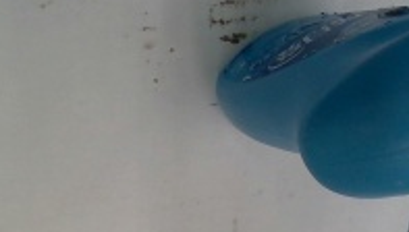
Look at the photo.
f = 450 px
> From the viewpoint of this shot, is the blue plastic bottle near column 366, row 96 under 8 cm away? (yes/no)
No
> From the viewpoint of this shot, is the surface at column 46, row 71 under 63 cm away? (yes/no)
Yes
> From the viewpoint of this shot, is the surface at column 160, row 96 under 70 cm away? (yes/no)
Yes
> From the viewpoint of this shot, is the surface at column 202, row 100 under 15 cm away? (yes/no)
No
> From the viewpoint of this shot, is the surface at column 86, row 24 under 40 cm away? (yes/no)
Yes
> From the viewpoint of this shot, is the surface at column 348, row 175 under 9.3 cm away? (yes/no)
No
